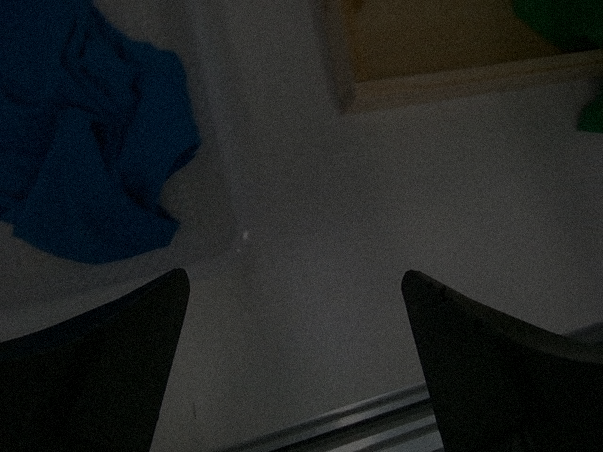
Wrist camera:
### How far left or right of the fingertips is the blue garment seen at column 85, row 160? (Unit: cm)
left 17.9

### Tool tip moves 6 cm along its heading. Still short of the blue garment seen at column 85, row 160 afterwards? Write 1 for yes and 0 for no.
1

